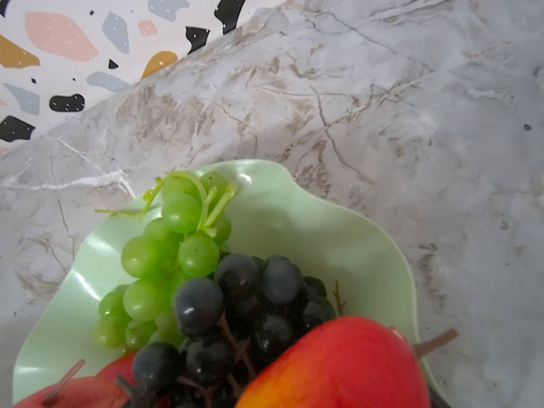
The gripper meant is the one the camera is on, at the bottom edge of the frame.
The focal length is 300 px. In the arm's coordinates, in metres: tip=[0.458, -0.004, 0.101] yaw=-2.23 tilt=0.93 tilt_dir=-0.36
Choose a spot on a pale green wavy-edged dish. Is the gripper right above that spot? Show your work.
Pale green wavy-edged dish: at (302, 205)
Where the gripper would land: (286, 400)
Error right in the picture ≈ 0.001 m
Error up in the picture ≈ 0.073 m
Picture right, in the arm's axes = (cos(yaw), sin(yaw)) = (cos(-2.23), sin(-2.23)) = (-0.612, -0.790)
Picture up, in the arm's axes = (-sin(yaw), cos(yaw)) = (0.790, -0.612)
Move = error right · picture right + error up · picture up = 0.001 · (-0.612, -0.790) + 0.073 · (0.790, -0.612) = (0.057, -0.045) m
Target = tip + move = (0.458, -0.004) + (0.057, -0.045) = (0.515, -0.049) m
Distance to move = √(0.057² + (-0.045)²) = 0.073 m
Lined up (within 0.02 m)? 0.073 ≥ 0.02, so no
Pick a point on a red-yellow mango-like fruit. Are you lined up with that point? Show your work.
Red-yellow mango-like fruit: at (325, 407)
Where the gripper would land: (286, 400)
Error right in the picture ≈ 0.019 m
Error up in the picture ≈ 0.001 m
Picture right, in the arm's axes = (cos(yaw), sin(yaw)) = (cos(-2.23), sin(-2.23)) = (-0.612, -0.790)
Picture up, in the arm's axes = (-sin(yaw), cos(yaw)) = (0.790, -0.612)
Move = error right · picture right + error up · picture up = 0.019 · (-0.612, -0.790) + 0.001 · (0.790, -0.612) = (-0.011, -0.016) m
Target = tip + move = (0.458, -0.004) + (-0.011, -0.016) = (0.447, -0.020) m
Distance to move = √((-0.011)² + (-0.016)²) = 0.019 m
Lined up (within 0.02 m)? 0.019 < 0.02, so yes
